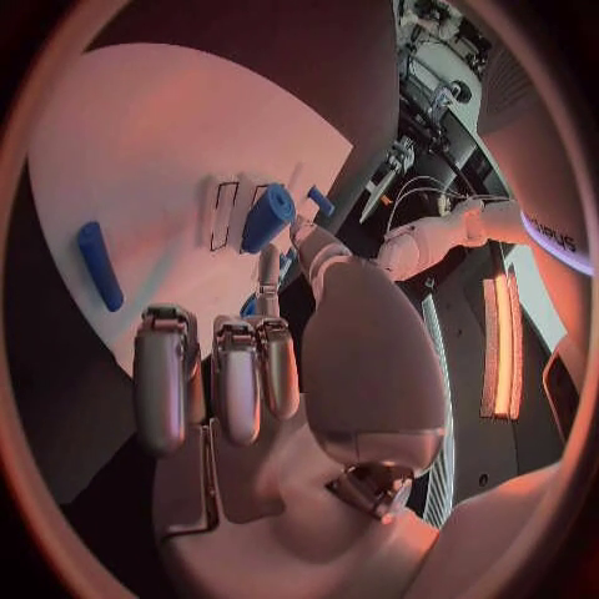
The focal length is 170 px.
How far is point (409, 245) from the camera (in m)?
0.343
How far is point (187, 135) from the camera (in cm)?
6.8
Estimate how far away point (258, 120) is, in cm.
9.8
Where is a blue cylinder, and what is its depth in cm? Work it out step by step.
Position in the image: (275, 209)
Opposite edges: (252, 208), (277, 233)
Apparent size = sqrt((277 - 252)^2 + (233 - 208)^2) = 35 px
True size ≈ 2.9 cm
Depth = focal length * true size / apparent size = 170 * 2.9 / 35 = 14.1 cm
